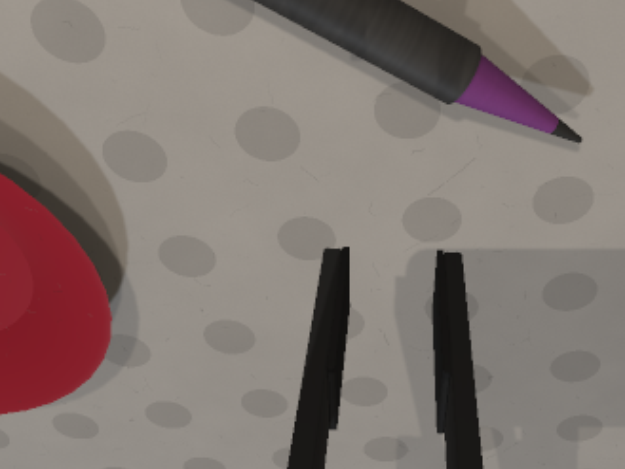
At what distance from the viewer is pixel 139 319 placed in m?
0.263

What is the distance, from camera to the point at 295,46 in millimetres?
179

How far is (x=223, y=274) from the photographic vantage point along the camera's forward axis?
24.2cm

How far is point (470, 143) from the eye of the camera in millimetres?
193

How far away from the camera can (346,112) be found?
191mm

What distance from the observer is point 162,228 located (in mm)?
230

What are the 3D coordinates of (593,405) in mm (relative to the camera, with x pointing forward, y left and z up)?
(273, -119, -72)

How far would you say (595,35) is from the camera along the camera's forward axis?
0.165 m

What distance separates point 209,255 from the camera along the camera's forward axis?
0.775 ft

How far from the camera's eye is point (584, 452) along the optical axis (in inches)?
11.66
